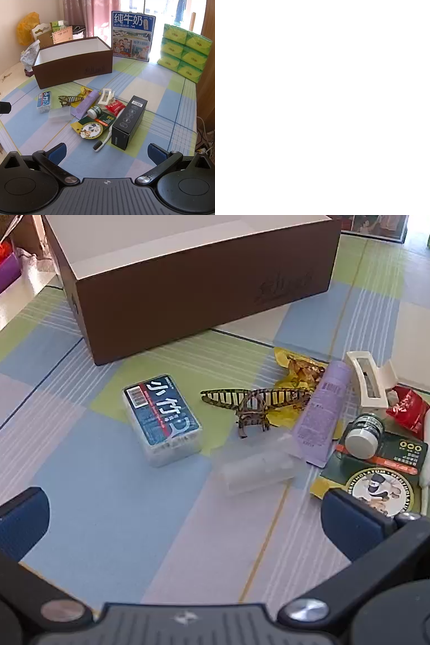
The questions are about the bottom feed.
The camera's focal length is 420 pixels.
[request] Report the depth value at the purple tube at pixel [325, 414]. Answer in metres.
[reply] That's 0.387 metres.
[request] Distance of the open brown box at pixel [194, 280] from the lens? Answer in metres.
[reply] Somewhere near 0.447 metres.
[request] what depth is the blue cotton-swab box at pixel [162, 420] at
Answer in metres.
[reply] It's roughly 0.379 metres from the lens.
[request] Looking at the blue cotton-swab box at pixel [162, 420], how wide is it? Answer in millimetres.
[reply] Around 53 millimetres, I'd say.
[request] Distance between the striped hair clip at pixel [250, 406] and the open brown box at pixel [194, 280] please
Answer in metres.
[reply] Approximately 0.149 metres.
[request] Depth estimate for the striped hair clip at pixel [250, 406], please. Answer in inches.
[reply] The camera is 16.6 inches from the striped hair clip at pixel [250, 406].
